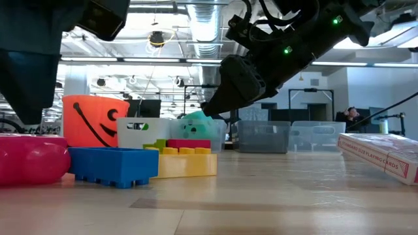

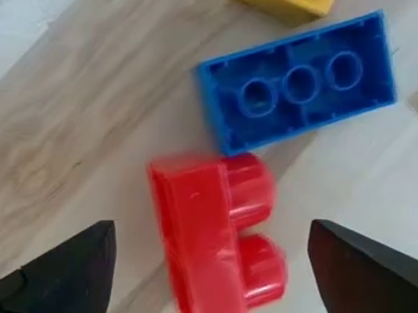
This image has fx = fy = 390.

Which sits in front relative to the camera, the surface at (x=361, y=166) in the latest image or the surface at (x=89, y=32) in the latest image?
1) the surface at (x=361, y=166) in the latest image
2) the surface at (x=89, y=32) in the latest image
2) the surface at (x=89, y=32) in the latest image
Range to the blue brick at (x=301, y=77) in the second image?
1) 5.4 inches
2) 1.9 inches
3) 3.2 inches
1) 5.4 inches
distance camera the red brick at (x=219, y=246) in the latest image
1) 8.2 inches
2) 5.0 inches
2) 5.0 inches
